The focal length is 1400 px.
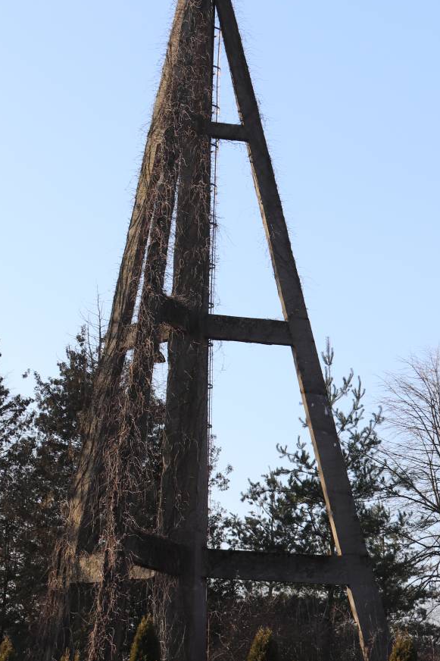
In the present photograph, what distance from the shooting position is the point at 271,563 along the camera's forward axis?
22088mm

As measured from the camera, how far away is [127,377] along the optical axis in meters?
21.4

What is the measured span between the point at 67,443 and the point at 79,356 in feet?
7.37

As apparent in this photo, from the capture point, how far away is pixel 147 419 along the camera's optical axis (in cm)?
2133

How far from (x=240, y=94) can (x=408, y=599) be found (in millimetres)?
15620

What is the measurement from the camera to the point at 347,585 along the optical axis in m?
22.0

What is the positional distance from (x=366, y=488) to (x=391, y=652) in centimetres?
1475

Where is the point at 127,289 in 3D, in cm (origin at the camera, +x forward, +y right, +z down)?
(2189, -145, -65)

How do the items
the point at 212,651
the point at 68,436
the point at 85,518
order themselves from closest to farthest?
the point at 85,518
the point at 212,651
the point at 68,436

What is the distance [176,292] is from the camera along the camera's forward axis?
73.6 feet

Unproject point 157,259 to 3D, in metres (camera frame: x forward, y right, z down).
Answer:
(21.98, -0.98, -1.11)

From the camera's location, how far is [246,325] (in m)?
22.8

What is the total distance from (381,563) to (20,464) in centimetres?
920

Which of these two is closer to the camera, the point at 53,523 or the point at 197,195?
the point at 197,195

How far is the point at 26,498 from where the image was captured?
34.1 meters

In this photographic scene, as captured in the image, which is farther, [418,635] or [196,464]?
[418,635]

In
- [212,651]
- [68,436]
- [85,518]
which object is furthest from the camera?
[68,436]

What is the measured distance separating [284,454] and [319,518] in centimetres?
184

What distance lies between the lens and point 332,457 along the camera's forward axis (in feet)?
73.2

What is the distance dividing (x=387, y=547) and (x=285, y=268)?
1310 centimetres

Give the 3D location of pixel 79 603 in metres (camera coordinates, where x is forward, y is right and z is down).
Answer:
(21.25, -2.13, 4.11)

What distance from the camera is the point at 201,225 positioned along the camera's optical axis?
22578 mm
